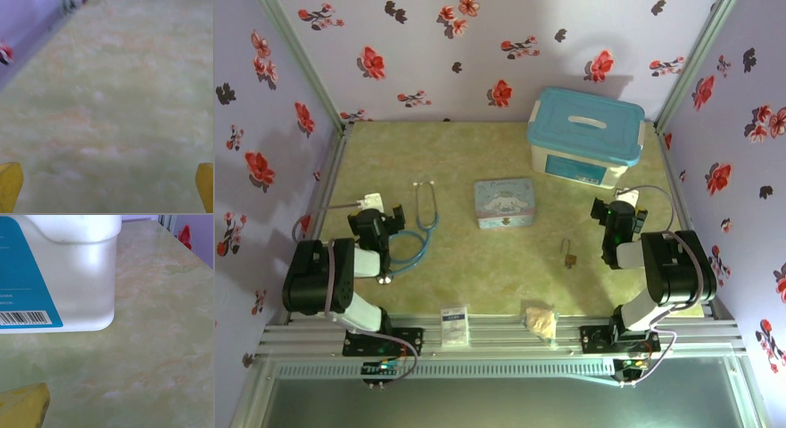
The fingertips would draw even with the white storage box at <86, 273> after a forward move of 5.8 cm.
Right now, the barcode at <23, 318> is 12.6 cm from the gripper tips.
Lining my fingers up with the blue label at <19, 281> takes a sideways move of 8.3 cm to the left.
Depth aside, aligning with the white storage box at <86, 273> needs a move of 3.5 cm to the left and 5.2 cm up.
